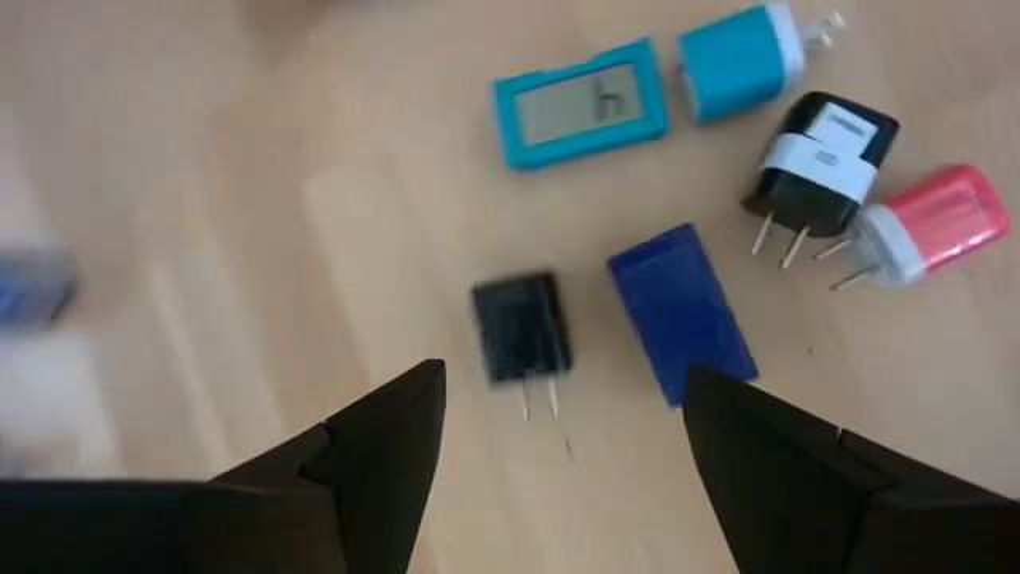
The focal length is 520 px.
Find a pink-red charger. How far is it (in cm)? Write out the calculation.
Location: (934, 224)
Opposite edges: (893, 197), (931, 271)
Apparent size = √((931 - 893)² + (271 - 197)²) = 83 px
Real size ≈ 2.7 cm
Depth = focal length · real size / apparent size = 520 · 2.7 / 83 = 16.9 cm
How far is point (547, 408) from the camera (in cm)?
21.7
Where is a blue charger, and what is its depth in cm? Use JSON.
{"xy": [741, 59], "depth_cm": 17.1}
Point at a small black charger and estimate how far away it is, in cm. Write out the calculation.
Location: (521, 326)
Opposite edges: (483, 355), (569, 339)
Apparent size = √((569 - 483)² + (355 - 339)²) = 87 px
Real size ≈ 3.2 cm
Depth = focal length · real size / apparent size = 520 · 3.2 / 87 = 19.1 cm
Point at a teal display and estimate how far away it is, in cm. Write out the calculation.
Location: (577, 104)
Opposite edges: (498, 126), (662, 85)
Apparent size = √((662 - 498)² + (126 - 85)²) = 169 px
Real size ≈ 6.3 cm
Depth = focal length · real size / apparent size = 520 · 6.3 / 169 = 19.4 cm
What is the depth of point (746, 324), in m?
0.202
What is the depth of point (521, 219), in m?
0.216
